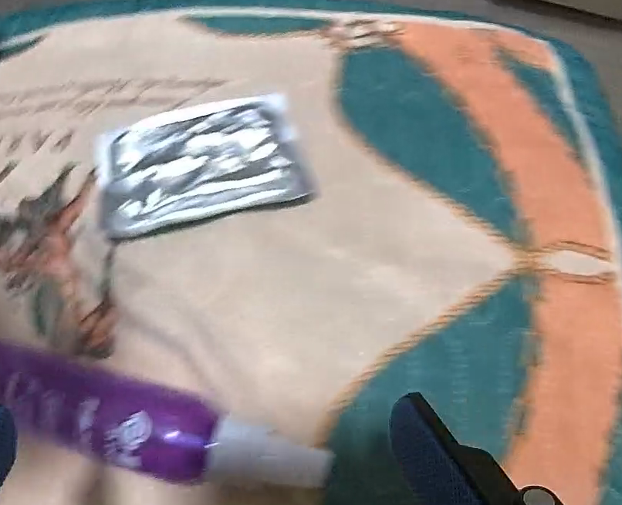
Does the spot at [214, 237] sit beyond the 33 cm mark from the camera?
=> no
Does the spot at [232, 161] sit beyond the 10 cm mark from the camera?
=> yes
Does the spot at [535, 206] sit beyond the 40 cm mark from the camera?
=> no
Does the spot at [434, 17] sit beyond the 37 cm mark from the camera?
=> no
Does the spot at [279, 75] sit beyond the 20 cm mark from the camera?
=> yes
